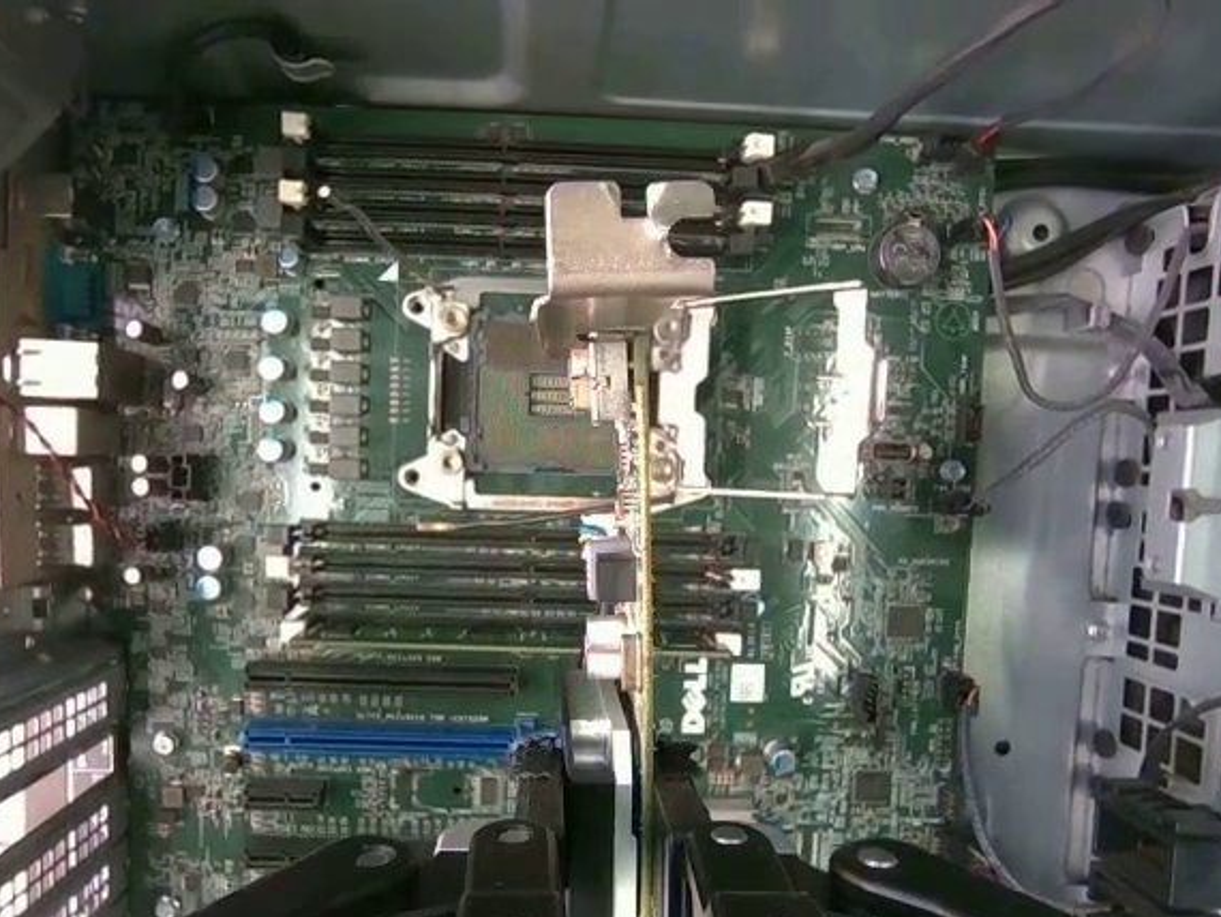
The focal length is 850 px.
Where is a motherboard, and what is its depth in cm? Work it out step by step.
Position in the image: (380, 498)
Edges: (116, 517), (968, 533)
Apparent span = √((968 - 116)² + (533 - 517)²) = 852 px
Real span ≈ 28.6 cm
Distance from the camera = focal length · real span / apparent span = 850 · 28.6 / 852 = 28.5 cm
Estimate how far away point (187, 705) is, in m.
0.284
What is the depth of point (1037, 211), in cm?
29.4
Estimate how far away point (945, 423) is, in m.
0.283
